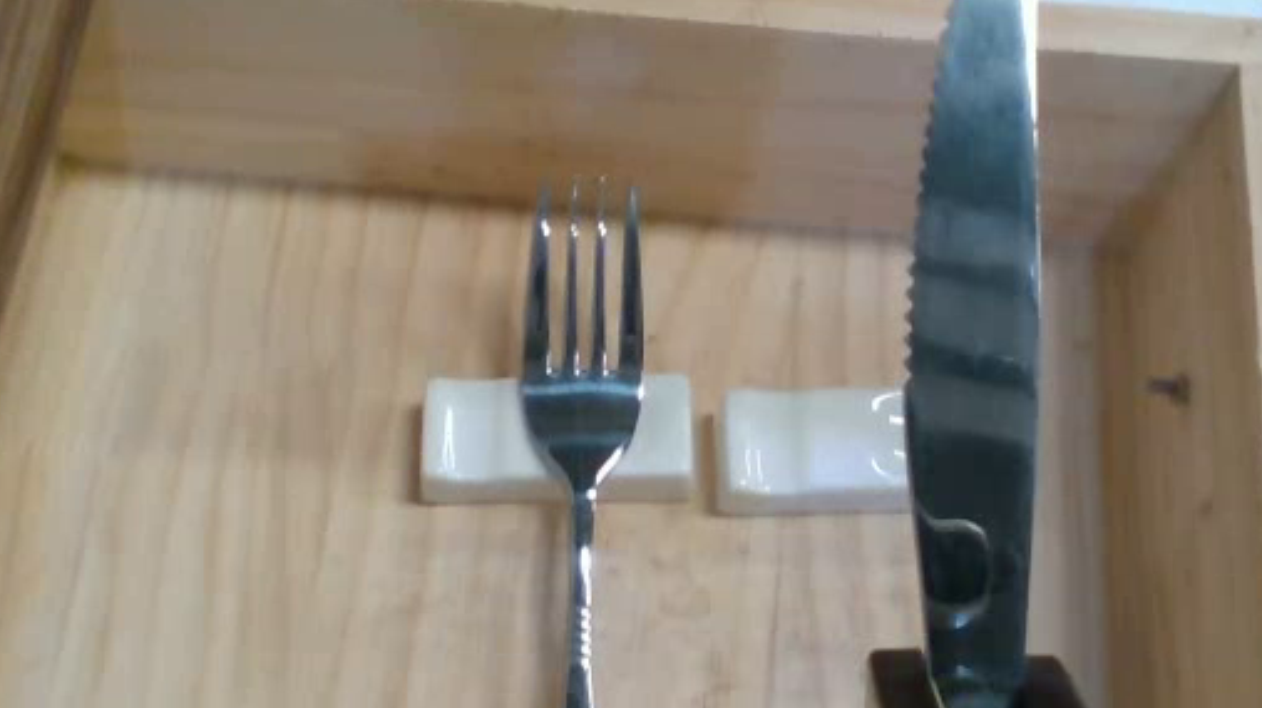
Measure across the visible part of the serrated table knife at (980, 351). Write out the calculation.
True size: about 1.3 cm
Edge pixels: (911, 350), (1038, 353)
Size in pixels = sqrt((1038 - 911)^2 + (353 - 350)^2) = 127 px
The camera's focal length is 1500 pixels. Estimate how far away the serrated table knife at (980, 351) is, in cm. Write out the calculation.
Depth = focal length * true size / size in pixels = 1500 * 1.3 / 127 = 15.4 cm
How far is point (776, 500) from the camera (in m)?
0.42
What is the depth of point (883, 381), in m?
0.45
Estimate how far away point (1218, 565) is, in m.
0.37
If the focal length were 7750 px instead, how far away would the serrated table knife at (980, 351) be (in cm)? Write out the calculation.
Depth = focal length * true size / size in pixels = 7750 * 1.3 / 127 = 79.3 cm
